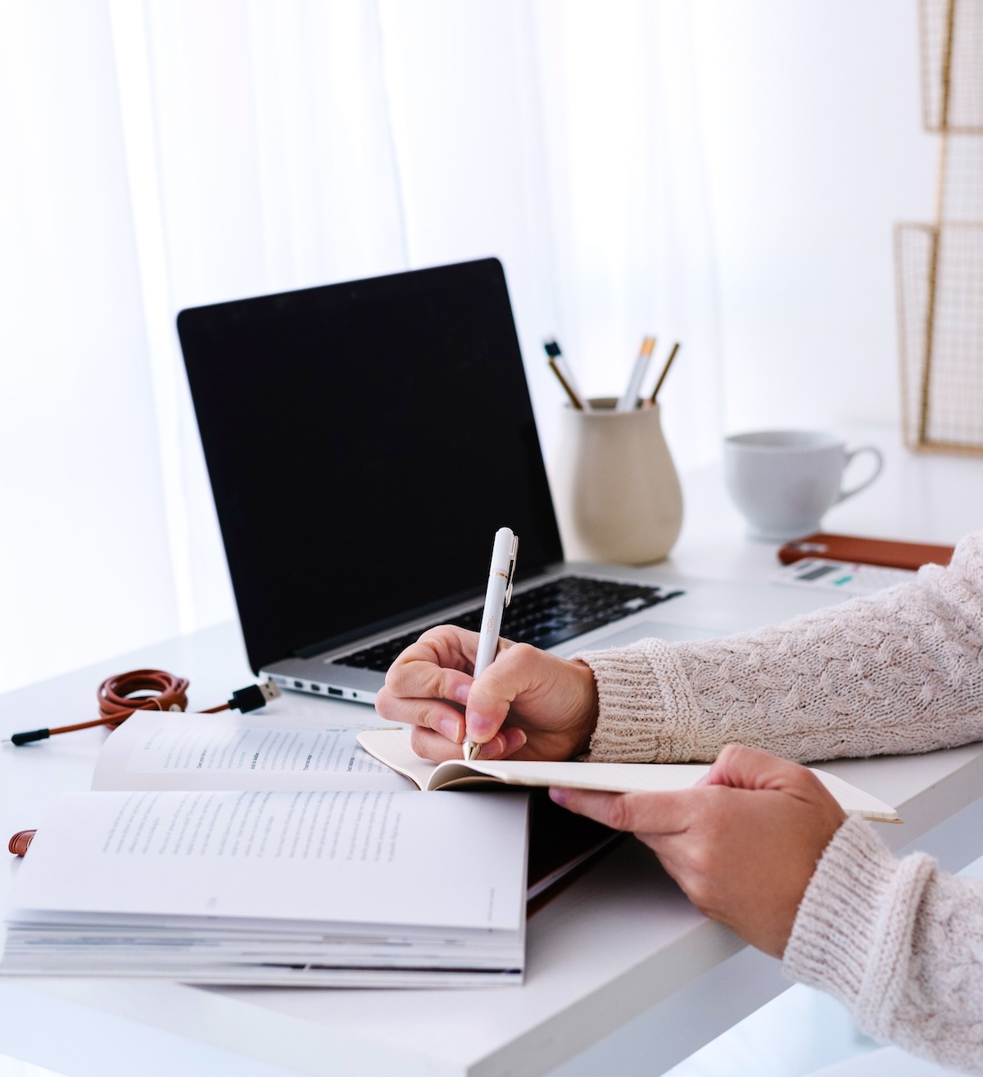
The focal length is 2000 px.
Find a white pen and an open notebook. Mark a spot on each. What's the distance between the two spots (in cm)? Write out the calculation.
White pen: at (494, 609), depth ~ 100.7 cm
Open notebook: at (578, 772), depth ~ 92.1 cm
Gap across the image ~ 8.2 cm
Depth gap = 100.7 - 92.1 = 8.6 cm
Distance = sqrt(gap across the image**2 + depth gap**2) = sqrt(8.2**2 + 8.6**2) = 11.9 cm
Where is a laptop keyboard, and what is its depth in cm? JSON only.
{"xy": [538, 615], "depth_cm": 126.4}
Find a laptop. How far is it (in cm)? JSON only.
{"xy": [401, 482], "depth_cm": 129.0}
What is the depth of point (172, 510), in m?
1.716
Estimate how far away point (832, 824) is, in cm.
91.9
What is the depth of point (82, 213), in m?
1.551
